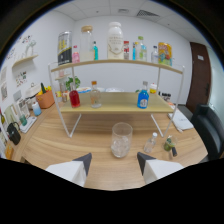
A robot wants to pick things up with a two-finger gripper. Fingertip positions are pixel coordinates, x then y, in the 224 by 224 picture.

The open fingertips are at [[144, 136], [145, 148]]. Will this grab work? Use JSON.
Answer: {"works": false, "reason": "misses"}

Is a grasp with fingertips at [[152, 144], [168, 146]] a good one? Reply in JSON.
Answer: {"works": false, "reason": "slips"}

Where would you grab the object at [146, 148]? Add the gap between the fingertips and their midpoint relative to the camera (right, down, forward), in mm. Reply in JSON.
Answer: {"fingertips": [[148, 136], [155, 144]], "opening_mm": 49, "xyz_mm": [150, 105, 293]}

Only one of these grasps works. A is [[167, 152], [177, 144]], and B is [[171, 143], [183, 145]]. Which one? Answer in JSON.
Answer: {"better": "A", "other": "finger_hits_object"}

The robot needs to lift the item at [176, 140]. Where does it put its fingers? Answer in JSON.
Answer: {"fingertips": [[162, 145], [176, 147]]}

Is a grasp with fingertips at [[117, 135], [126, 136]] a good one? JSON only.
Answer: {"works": false, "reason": "too_narrow"}

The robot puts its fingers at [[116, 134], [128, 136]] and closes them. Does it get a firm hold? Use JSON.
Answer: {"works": false, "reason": "too_narrow"}

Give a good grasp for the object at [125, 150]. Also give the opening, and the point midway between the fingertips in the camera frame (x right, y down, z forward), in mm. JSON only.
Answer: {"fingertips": [[109, 134], [134, 136]], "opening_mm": 82, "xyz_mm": [32, 75, 274]}

